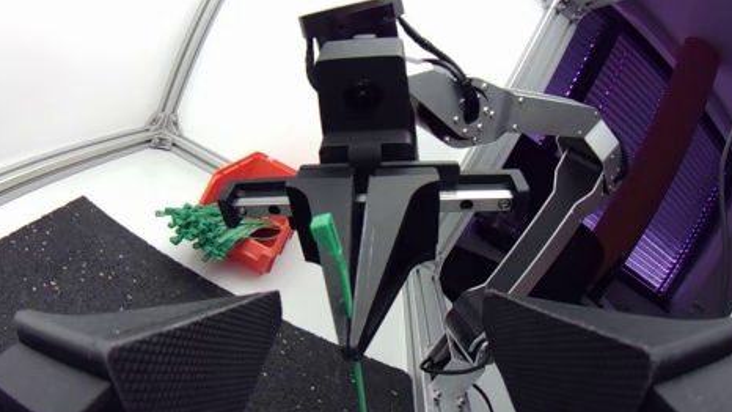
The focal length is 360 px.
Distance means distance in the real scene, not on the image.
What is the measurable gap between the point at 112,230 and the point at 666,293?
4019 millimetres

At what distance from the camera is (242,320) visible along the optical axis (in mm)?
88

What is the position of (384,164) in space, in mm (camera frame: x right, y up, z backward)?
(9, 20, -172)

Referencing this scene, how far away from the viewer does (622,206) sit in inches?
72.18

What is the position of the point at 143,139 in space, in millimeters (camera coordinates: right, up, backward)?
(-508, 151, -690)

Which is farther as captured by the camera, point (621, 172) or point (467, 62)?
point (467, 62)

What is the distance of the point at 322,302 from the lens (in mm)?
577

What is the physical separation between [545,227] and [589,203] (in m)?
0.06

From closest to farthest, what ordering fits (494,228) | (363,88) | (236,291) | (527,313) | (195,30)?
(527,313), (363,88), (236,291), (195,30), (494,228)

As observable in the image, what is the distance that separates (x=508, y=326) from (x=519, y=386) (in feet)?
0.06

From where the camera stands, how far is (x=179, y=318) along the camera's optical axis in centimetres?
6.3

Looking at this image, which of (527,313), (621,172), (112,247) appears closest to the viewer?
(527,313)

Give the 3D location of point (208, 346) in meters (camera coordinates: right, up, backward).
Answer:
(-0.035, -0.031, -0.070)

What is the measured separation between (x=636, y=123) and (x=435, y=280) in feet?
8.55

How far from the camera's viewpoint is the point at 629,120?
2201 mm

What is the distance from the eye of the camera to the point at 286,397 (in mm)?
355

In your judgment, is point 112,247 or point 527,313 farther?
point 112,247

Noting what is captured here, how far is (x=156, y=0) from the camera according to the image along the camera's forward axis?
1.729ft

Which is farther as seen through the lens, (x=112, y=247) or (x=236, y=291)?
(x=236, y=291)

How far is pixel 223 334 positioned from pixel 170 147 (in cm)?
83.8

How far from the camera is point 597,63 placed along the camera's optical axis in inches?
81.62

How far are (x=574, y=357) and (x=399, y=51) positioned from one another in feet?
0.47

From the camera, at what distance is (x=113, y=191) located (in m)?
0.52
